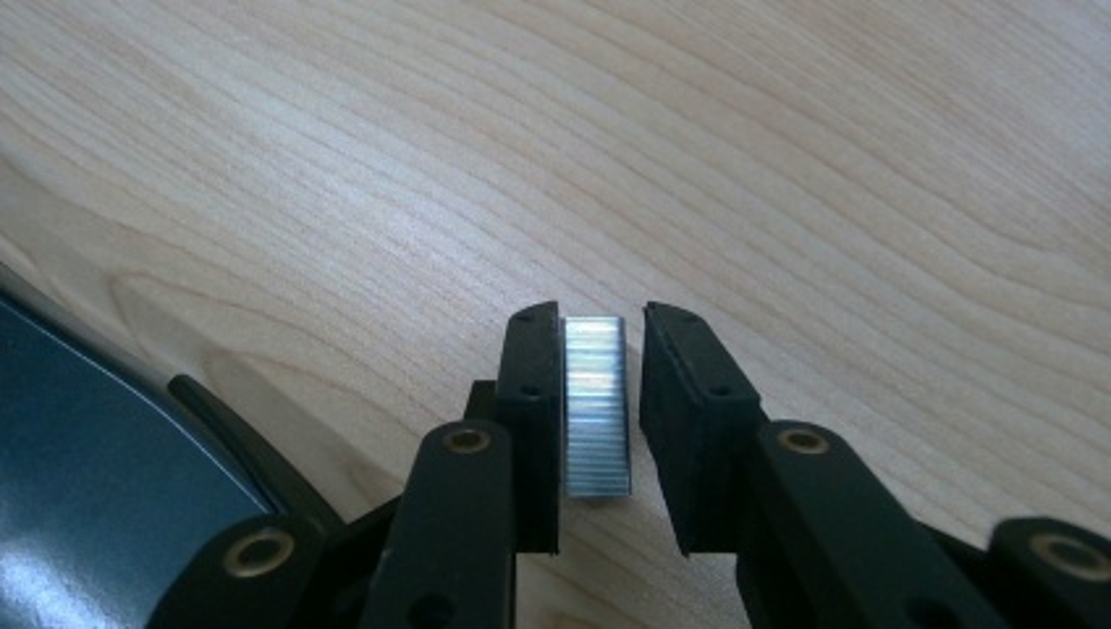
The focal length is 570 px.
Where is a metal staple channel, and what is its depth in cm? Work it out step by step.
Location: (596, 465)
Edge pixels: (595, 317), (598, 496)
Apparent size = √((598 − 595)² + (496 − 317)²) = 179 px
Real size ≈ 2.9 cm
Distance from the camera = focal length × real size ÷ apparent size = 570 × 2.9 ÷ 179 = 9.2 cm
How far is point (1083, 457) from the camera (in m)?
0.121
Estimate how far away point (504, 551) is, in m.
0.053
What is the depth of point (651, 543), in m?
0.114
